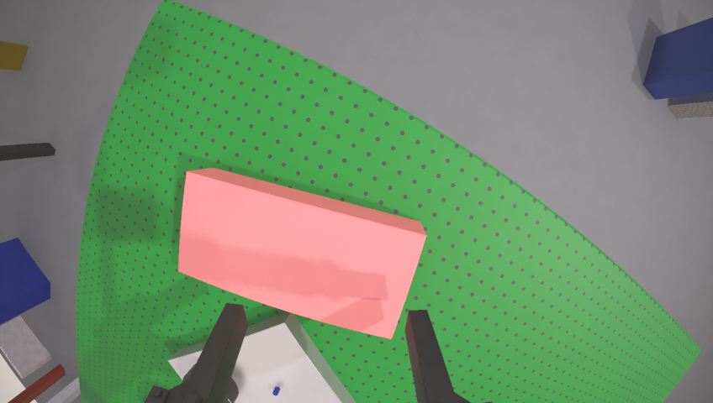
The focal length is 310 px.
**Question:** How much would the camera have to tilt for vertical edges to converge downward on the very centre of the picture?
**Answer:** Approximately 11 degrees.

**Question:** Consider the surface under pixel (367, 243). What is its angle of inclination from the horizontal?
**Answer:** Approximately 0 degrees.

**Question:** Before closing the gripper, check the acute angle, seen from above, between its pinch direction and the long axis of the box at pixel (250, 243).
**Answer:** Approximately 12 degrees.

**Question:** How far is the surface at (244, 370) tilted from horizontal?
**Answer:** Approximately 0 degrees.

